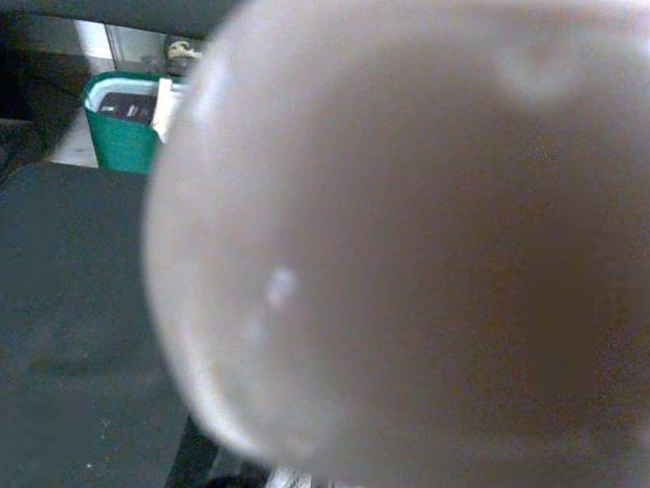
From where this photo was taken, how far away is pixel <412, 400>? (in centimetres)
7.1 cm.
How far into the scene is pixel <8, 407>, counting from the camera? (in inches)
12.2 in.
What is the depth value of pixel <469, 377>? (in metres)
0.073 m.
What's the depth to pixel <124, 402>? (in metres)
0.323 m.
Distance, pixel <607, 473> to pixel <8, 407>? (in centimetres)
37.6 cm.
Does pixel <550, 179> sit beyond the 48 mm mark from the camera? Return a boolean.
True
